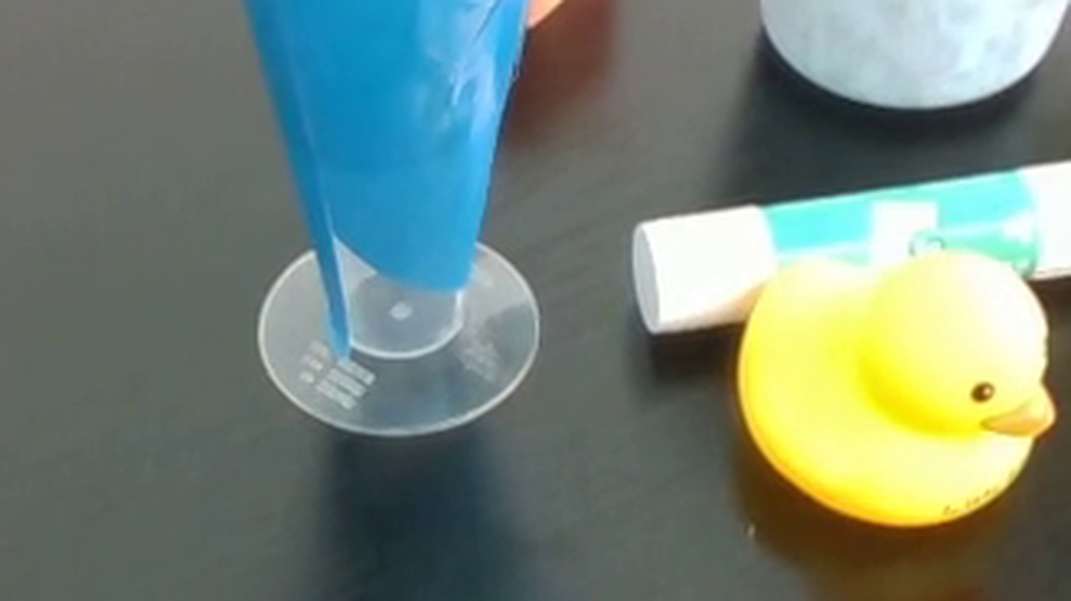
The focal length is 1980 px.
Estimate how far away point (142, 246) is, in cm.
39.6
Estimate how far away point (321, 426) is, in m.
0.362
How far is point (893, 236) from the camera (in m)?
0.361
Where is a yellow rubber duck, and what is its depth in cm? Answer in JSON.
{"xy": [896, 403], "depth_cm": 32.7}
